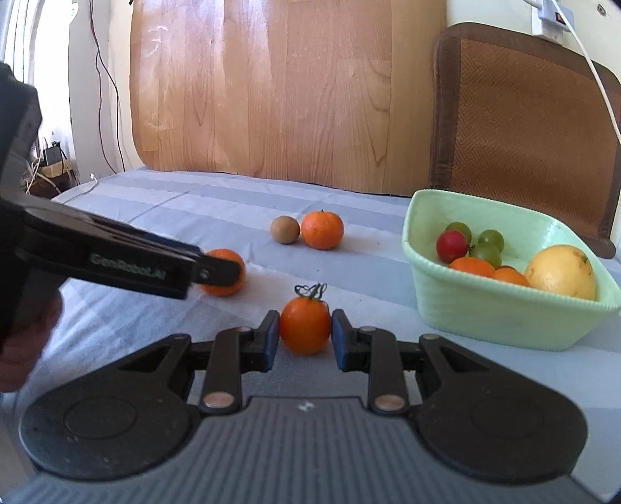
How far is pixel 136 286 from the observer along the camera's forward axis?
0.108 metres

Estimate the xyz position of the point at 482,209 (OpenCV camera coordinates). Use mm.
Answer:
(182, -42, 257)

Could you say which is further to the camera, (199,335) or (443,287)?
(199,335)

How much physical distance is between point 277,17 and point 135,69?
0.428 metres

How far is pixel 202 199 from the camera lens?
0.407 m

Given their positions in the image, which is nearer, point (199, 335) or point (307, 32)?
point (199, 335)

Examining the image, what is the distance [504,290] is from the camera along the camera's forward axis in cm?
12.9

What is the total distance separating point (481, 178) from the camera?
0.387 metres

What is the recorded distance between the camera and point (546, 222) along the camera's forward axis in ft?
0.719

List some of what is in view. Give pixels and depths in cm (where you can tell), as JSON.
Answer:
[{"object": "white cable", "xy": [598, 78]}, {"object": "basin", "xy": [505, 314], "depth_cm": 14.0}, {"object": "wooden board", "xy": [280, 89], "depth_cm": 44.8}, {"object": "striped sheet", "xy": [163, 209], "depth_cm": 36.9}, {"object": "brown woven cushion", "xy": [520, 113], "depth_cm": 30.9}, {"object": "tomato", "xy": [305, 325], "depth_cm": 12.8}]

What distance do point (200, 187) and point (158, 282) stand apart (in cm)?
38.9

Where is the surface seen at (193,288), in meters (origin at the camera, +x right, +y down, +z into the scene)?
(-0.089, 0.030, 0.216)

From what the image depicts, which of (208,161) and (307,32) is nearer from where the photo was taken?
(307,32)

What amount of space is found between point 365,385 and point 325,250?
0.146m

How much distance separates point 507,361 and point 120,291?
29.7 centimetres

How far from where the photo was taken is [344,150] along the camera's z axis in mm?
449

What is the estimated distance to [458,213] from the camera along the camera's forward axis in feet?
0.877

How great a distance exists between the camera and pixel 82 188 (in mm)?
505
